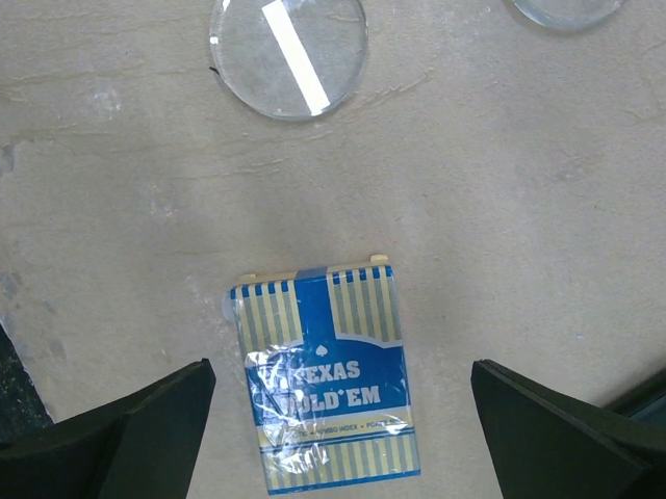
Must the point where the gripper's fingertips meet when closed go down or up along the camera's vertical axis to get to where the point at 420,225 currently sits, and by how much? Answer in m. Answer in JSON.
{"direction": "up", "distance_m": 0.048}

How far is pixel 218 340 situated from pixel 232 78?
0.373 ft

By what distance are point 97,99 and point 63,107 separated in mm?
15

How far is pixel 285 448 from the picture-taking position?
0.187m

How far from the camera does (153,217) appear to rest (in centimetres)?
20.0

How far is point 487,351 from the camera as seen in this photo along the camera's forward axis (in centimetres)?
20.1

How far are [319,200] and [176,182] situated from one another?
0.063 m

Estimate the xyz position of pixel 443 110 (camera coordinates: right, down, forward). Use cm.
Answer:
(4.7, -5.9, 19.0)

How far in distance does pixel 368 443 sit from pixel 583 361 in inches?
4.12

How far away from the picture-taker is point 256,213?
0.198m

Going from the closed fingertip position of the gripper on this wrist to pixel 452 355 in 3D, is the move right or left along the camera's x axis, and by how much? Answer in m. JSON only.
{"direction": "right", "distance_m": 0.051}

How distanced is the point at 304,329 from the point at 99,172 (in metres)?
0.113

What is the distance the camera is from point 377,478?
0.617 ft

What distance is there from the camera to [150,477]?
9.7 centimetres

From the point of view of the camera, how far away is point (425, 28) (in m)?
0.187

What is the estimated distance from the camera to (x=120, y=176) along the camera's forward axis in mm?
199

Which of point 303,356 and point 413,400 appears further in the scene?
point 413,400

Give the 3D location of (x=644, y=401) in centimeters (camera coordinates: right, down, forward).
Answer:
(13.4, 6.6, 18.7)

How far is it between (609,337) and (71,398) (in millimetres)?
248

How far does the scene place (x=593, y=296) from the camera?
7.75 inches

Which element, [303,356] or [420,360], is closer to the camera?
[303,356]

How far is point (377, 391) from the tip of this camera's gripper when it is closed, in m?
0.045

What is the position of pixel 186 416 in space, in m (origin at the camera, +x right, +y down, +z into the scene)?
(-0.039, 0.044, 0.120)

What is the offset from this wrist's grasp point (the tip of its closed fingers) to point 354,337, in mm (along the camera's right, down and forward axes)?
(6, -3, 35)
